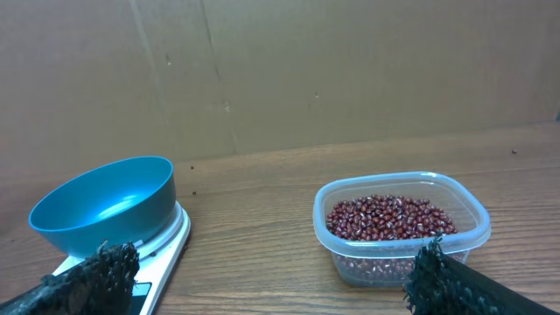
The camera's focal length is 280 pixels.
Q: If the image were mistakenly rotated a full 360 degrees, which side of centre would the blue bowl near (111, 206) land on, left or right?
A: left
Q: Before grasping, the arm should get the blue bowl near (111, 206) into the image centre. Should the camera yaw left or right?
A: left
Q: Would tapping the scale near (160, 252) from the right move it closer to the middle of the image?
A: no
